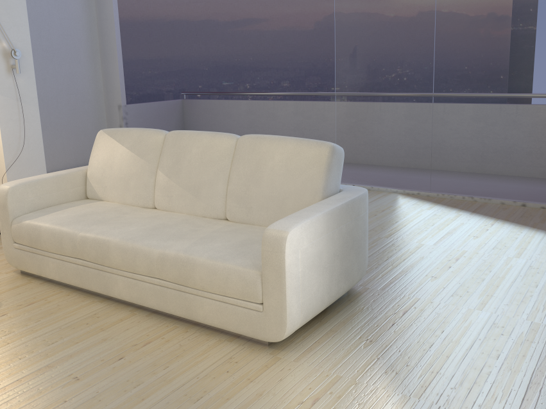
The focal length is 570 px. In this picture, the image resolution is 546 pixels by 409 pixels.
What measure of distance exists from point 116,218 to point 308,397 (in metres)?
1.74

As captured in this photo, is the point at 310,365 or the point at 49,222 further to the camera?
the point at 49,222

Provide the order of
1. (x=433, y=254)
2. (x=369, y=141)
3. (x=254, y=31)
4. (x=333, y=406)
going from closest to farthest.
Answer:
(x=333, y=406), (x=433, y=254), (x=369, y=141), (x=254, y=31)

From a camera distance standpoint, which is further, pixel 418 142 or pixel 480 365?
pixel 418 142

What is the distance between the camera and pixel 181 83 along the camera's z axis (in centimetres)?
1062

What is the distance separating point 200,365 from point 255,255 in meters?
0.54

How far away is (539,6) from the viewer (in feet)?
14.5

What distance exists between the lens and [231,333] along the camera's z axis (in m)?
2.71

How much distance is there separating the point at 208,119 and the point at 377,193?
11.2ft

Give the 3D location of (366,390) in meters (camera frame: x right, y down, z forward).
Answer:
(0.36, 0.72, 2.23)

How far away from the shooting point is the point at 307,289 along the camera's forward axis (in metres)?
2.58

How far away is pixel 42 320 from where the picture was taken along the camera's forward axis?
296 cm

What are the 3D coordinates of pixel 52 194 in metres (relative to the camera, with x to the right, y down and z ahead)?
(-1.44, -0.07, 3.77)

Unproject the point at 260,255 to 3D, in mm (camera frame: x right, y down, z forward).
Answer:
(-59, 238, 2665)

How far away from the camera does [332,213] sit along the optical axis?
8.88 ft

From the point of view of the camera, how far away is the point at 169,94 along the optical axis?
10.7m

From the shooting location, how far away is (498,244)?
3858 millimetres

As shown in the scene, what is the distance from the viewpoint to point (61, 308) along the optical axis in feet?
10.2

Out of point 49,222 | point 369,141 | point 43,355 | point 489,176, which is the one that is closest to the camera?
point 43,355

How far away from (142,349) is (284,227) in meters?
0.87

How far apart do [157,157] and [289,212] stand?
1074 millimetres

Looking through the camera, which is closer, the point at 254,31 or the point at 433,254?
the point at 433,254

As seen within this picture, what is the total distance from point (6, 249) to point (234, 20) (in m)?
7.81
